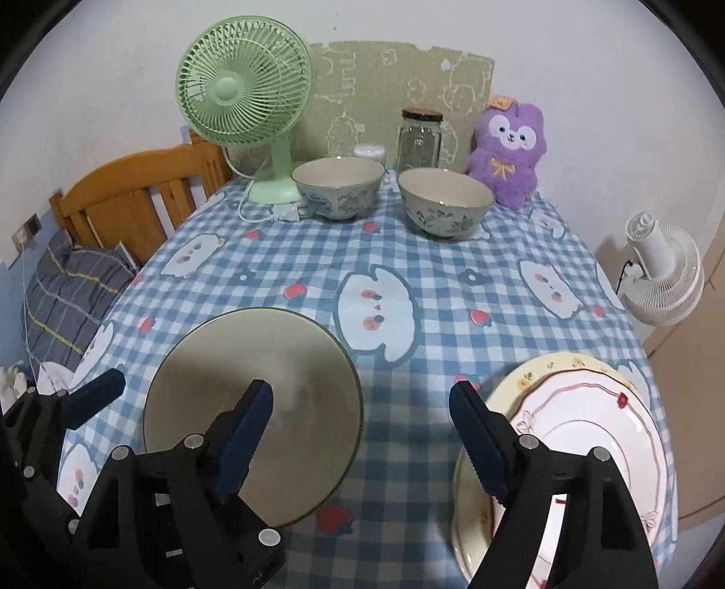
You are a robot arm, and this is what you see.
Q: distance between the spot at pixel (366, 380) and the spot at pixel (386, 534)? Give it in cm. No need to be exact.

Roughly 12 centimeters in a straight line.

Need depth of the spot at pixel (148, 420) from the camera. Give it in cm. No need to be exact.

Looks like 12 centimeters.

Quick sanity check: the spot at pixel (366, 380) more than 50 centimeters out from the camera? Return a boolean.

False

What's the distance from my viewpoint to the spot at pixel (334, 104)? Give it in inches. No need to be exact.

Around 17 inches.

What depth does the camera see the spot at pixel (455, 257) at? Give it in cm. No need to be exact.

Maybe 33 centimeters.

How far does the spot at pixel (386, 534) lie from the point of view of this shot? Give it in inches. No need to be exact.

Close to 5 inches.

